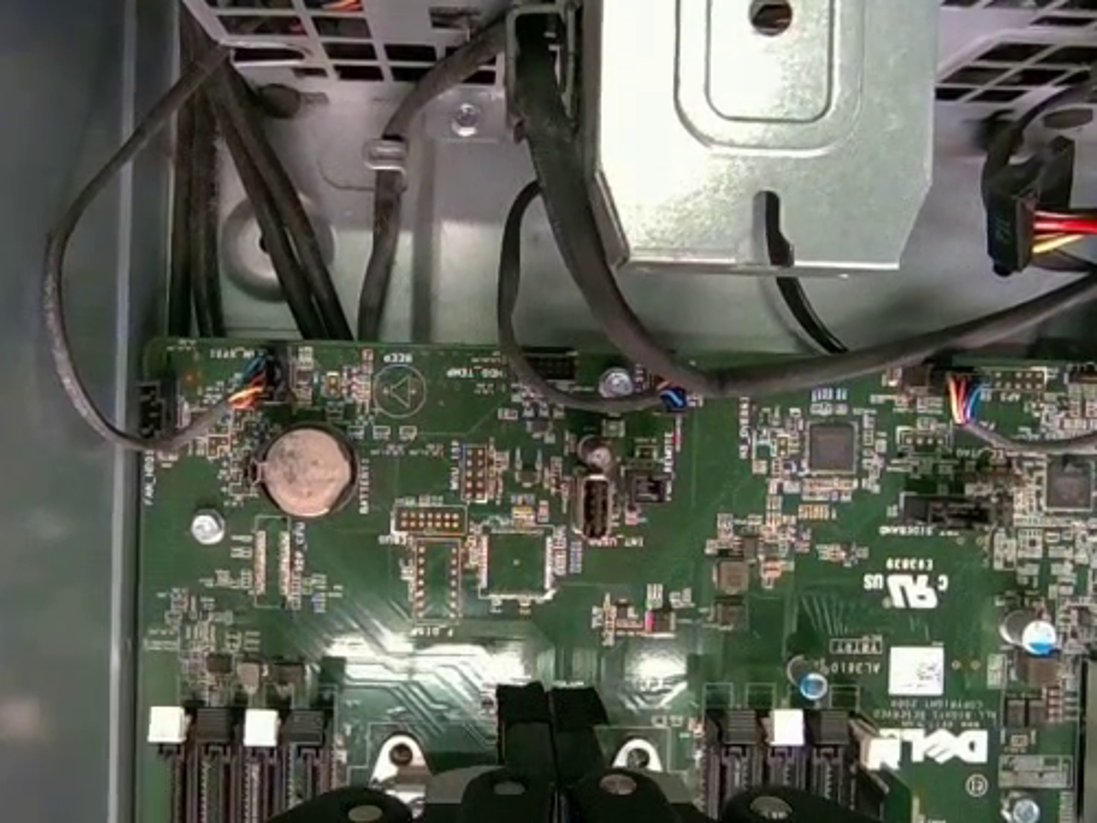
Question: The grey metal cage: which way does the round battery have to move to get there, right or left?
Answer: right

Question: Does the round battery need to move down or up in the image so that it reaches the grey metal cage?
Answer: up

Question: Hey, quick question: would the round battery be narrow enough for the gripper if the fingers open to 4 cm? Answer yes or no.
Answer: Yes

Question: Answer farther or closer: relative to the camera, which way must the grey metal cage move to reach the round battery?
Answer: farther

